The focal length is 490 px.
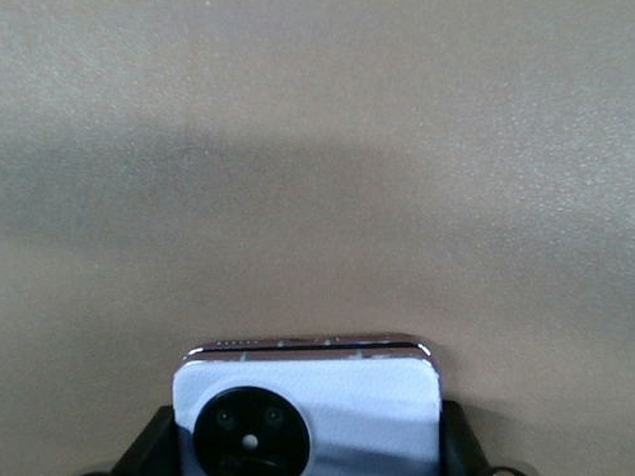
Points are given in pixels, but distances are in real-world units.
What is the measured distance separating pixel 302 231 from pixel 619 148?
3.64 inches

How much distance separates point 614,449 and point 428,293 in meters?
0.07

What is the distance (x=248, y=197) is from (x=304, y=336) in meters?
0.04

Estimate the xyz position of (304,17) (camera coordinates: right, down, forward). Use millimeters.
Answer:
(-4, -62, 139)

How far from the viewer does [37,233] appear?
0.514ft

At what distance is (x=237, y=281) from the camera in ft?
0.49

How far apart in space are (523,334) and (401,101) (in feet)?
0.25

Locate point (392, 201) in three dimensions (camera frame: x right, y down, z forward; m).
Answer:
(0.022, -0.010, 0.142)

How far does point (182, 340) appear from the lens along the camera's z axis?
15.5 cm

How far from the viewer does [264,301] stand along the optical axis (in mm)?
150

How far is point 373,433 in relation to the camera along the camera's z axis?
13.7 centimetres

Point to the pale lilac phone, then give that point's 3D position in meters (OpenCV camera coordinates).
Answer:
(311, 435), at (-0.002, 0.056, 0.138)

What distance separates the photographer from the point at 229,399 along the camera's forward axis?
137 millimetres

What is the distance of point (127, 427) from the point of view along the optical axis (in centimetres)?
16.1

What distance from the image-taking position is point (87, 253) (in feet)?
0.51
